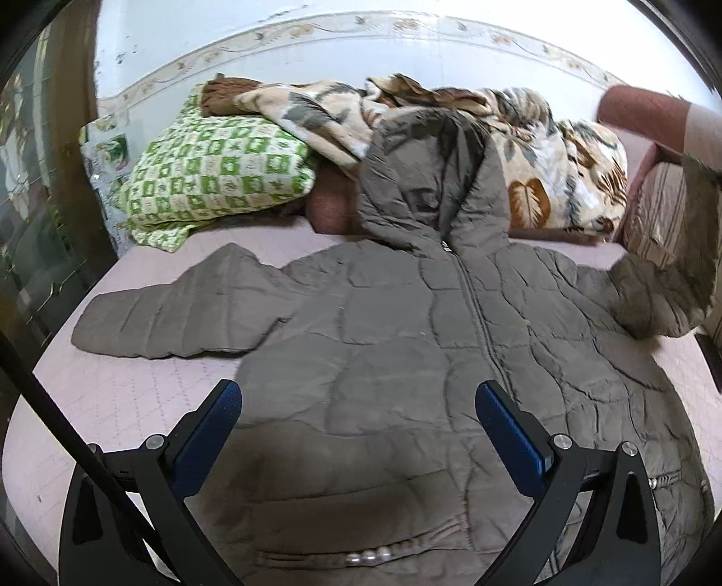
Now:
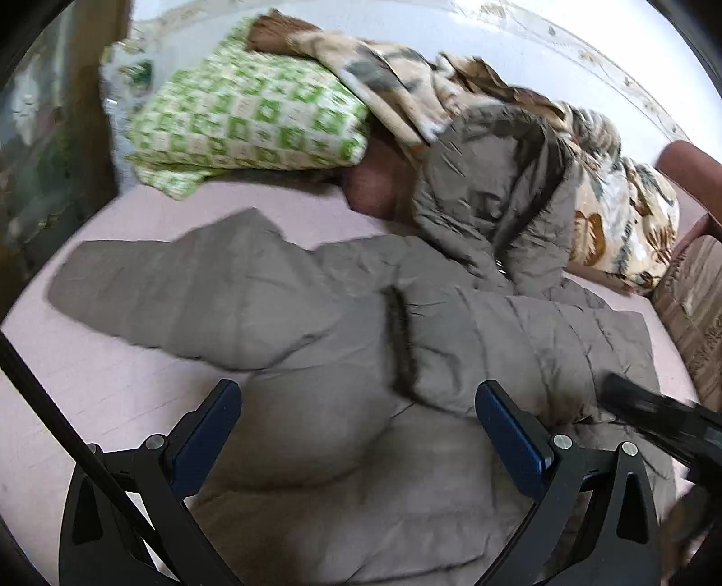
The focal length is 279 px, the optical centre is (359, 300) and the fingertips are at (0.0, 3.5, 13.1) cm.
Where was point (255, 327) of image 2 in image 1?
[241, 319]
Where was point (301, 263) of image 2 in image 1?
[272, 275]
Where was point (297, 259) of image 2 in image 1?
[269, 272]
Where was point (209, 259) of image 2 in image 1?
[202, 285]
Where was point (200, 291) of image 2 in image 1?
[198, 307]
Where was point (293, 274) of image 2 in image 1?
[265, 281]
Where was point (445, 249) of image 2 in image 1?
[391, 242]
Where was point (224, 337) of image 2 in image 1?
[219, 331]
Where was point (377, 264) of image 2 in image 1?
[334, 265]
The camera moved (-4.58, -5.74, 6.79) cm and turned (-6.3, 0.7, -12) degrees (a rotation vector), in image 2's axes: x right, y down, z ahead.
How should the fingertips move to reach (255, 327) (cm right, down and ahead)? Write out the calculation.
Same point in image 1: (241, 319)
Lens distortion: small
Without the rotation = (241, 319) rotated by (6.3, -0.7, 12) degrees = (238, 263)
Shift in y = 263 - 327 = -64 px
Pixels from centre = 263 - 300 = -37 px
Depth = (focal length × move down - pixels from centre × move ahead) / shift = (279 × (-5.74) - (-37) × 6.79) / (-64) = (-1601.46 - (-251.23)) / (-64) = -1350.23 / (-64) = 21.1 cm
Right of the camera ≈ -8.3 cm
Down from the camera ≈ 2.2 cm
Offset = (right, down, depth) - fingertips = (-8.3, 2.2, 21.1) - (0.0, 3.5, 13.1) = (-8.3, -1.3, 8.0) cm
Between the fingers? no
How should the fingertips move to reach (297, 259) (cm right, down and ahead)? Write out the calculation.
Same point in image 1: (269, 272)
Lens distortion: too large to triangulate
Depth ≈ 27.4 cm
Right of the camera ≈ -6.2 cm
Down from the camera ≈ -4.2 cm
Offset = (right, down, depth) - fingertips = (-6.2, -4.2, 27.4) - (0.0, 3.5, 13.1) = (-6.2, -7.7, 14.3) cm
Between the fingers? no
